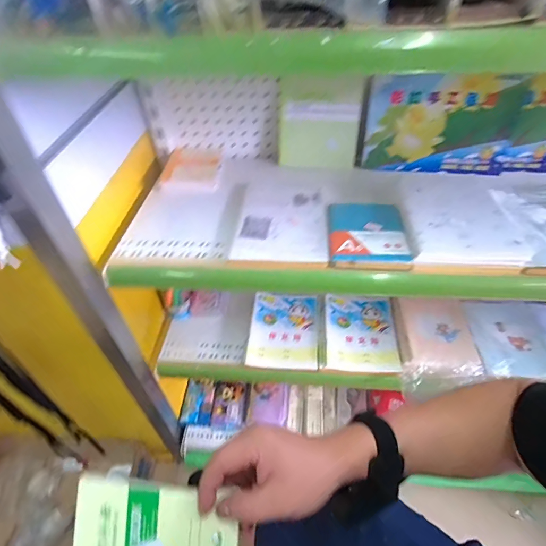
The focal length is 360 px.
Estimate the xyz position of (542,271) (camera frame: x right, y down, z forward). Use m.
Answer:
(0.352, -0.002, 0.464)

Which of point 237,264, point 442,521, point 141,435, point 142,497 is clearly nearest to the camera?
point 142,497

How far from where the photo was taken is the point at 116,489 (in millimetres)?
302

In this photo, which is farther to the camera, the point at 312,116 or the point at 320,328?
the point at 320,328

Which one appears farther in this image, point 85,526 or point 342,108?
point 342,108

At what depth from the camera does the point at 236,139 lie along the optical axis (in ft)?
2.401

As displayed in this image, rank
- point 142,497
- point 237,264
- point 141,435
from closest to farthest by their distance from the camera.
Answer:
point 142,497 → point 237,264 → point 141,435

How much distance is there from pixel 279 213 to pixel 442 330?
1.345ft

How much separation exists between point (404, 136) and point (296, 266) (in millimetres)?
360

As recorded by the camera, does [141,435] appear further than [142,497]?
Yes

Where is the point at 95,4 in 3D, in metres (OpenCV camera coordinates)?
(-0.152, -0.230, 0.305)

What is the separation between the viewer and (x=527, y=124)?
842 mm

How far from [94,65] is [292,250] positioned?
0.311m

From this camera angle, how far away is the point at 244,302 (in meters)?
0.796

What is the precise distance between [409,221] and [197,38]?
0.368 m

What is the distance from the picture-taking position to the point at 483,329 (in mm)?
715

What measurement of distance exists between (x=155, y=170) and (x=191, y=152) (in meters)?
0.086

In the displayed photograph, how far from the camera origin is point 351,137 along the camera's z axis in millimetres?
668

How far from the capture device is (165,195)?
63.4 cm

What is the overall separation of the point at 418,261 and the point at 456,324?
31.5cm

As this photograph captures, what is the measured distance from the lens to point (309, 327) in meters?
0.749

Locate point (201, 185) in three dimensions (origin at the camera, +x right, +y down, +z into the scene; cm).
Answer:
(-13.1, -16.0, 64.9)

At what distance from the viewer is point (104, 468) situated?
3.213ft
